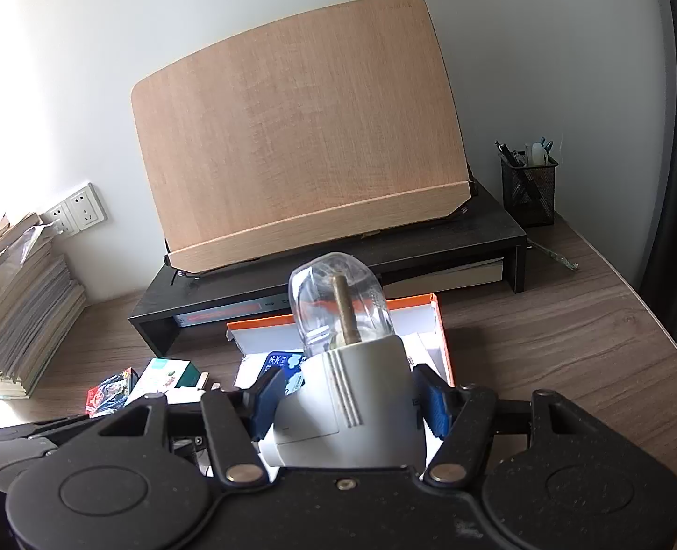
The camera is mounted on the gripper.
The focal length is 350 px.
depth at the surface at x=596, y=63: 37 cm
lens-to-surface at x=129, y=83 distance: 43 cm
nearer of the surface at x=221, y=132 and the surface at x=508, y=446: The surface at x=508, y=446
depth to the surface at x=224, y=498: 5 cm
Euclidean distance the surface at x=492, y=236 to the surface at x=508, y=446: 21 cm
3D dist the surface at x=221, y=132 to the surface at x=129, y=83: 25 cm
